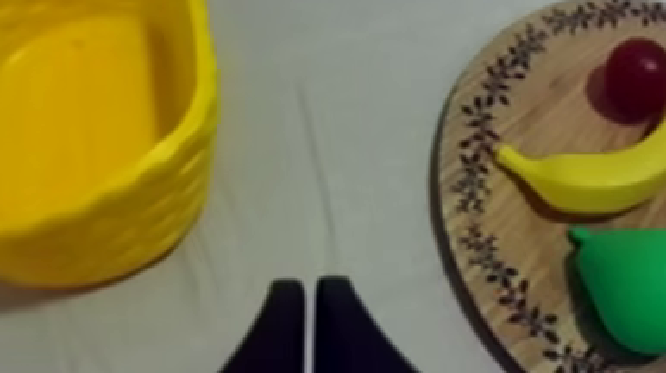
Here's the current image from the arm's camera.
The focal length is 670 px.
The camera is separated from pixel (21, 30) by 42.7 cm.
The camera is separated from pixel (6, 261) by 28.9 cm.
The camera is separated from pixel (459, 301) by 36.7 cm.
